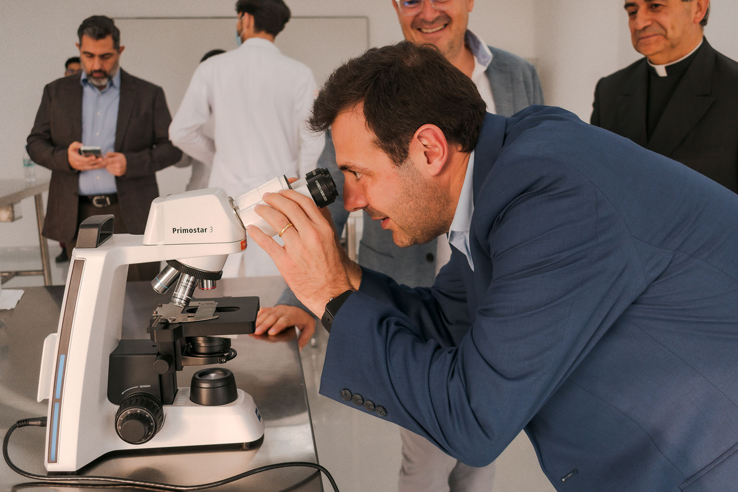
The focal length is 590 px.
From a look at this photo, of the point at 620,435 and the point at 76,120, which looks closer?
the point at 620,435

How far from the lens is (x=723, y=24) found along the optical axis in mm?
2752

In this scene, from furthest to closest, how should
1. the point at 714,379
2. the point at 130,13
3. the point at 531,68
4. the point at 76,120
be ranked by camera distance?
the point at 130,13 > the point at 76,120 > the point at 531,68 > the point at 714,379

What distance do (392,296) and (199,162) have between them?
111 inches

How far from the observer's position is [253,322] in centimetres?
94

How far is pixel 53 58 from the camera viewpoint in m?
6.02

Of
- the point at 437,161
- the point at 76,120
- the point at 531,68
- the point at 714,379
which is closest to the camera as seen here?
the point at 714,379

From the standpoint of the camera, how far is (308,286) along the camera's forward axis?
0.99m

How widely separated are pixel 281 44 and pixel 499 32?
94.4 inches

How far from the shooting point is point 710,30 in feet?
9.09

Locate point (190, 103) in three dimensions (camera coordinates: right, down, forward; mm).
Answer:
(-952, -760, 3158)

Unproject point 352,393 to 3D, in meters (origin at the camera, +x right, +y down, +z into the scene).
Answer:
(-0.02, 0.22, 0.90)

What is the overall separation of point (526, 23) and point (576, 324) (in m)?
6.47

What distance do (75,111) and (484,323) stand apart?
3.25 metres

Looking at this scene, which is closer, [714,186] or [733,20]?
[714,186]

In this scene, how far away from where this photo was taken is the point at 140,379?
3.02 feet

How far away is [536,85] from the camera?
2.21m

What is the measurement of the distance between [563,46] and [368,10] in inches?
80.5

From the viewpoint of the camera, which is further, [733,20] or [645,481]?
[733,20]

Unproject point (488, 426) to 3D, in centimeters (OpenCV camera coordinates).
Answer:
(16, 24, 80)

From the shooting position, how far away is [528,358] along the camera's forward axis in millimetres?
783

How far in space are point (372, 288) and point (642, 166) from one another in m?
0.58

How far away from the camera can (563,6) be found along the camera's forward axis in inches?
230
